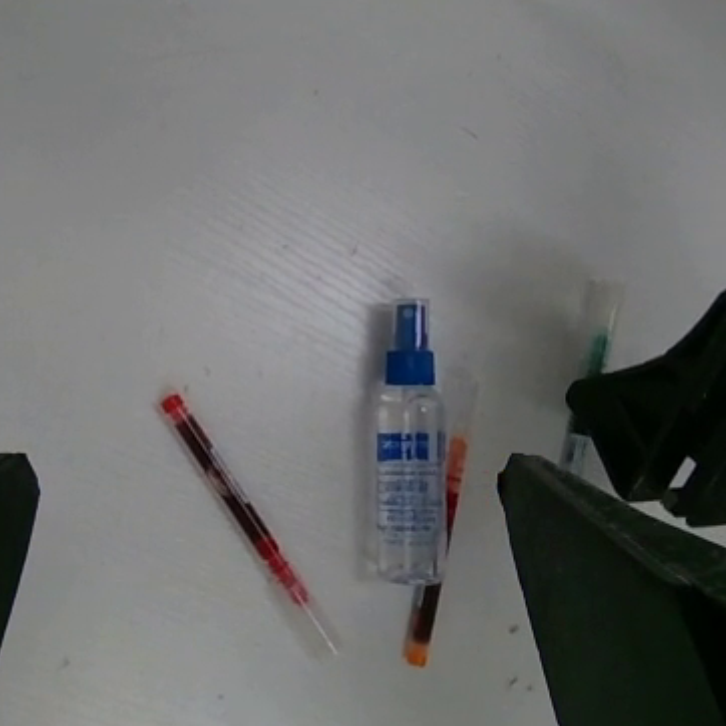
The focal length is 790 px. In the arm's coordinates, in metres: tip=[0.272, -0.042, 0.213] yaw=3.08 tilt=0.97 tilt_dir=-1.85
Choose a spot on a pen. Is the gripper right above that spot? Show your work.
Pen: pixel (175, 408)
Going straight down, the gripper lands at: (145, 441)
Gap right in the image: about 0.013 m
Gap up in the image: about 0.015 m
Image right, in the arm's axes = (cos(yaw), sin(yaw)) = (cos(3.08), sin(3.08)) = (-0.998, 0.062)
Image up, in the arm's axes = (-sin(yaw), cos(yaw)) = (-0.062, -0.998)
Move = gap right * image right + gap up * image up = 0.013 * (-0.998, 0.062) + 0.015 * (-0.062, -0.998) = (-0.014, -0.014) m
Goal = tip + move = (0.272, -0.042) + (-0.014, -0.014) = (0.258, -0.056) m
Distance to move = sqrt((-0.014)^2 + (-0.014)^2) = 0.01980 m
Lined up (within 0.02 m)? 0.01980 < 0.02, so yes
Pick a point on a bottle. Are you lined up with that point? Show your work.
Bottle: pixel (410, 522)
Going straight down, the gripper lands at: (145, 441)
Gap right in the image: about 0.118 m
Gap up in the image: about -0.038 m
Image right, in the arm's axes = (cos(yaw), sin(yaw)) = (cos(3.08), sin(3.08)) = (-0.998, 0.062)
Image up, in the arm's axes = (-sin(yaw), cos(yaw)) = (-0.062, -0.998)
Move = gap right * image right + gap up * image up = 0.118 * (-0.998, 0.062) + (-0.038) * (-0.062, -0.998) = (-0.115, 0.045) m
Goal = tip + move = (0.272, -0.042) + (-0.115, 0.045) = (0.157, 0.003) m
Distance to move = sqrt((-0.115)^2 + 0.045^2) = 0.123 m
Lined up (within 0.02 m)? 0.123 >= 0.02, so no
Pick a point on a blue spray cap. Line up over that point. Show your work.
Blue spray cap: pixel (410, 361)
Going straight down, the gripper lands at: (145, 441)
Gap right in the image: about 0.117 m
Gap up in the image: about 0.035 m
Image right, in the arm's axes = (cos(yaw), sin(yaw)) = (cos(3.08), sin(3.08)) = (-0.998, 0.062)
Image up, in the arm's axes = (-sin(yaw), cos(yaw)) = (-0.062, -0.998)
Move = gap right * image right + gap up * image up = 0.117 * (-0.998, 0.062) + 0.035 * (-0.062, -0.998) = (-0.119, -0.028) m
Goal = tip + move = (0.272, -0.042) + (-0.119, -0.028) = (0.153, -0.070) m
Distance to move = sqrt((-0.119)^2 + (-0.028)^2) = 0.122 m
Lined up before the move (within 0.02 m)? 0.122 >= 0.02, so no
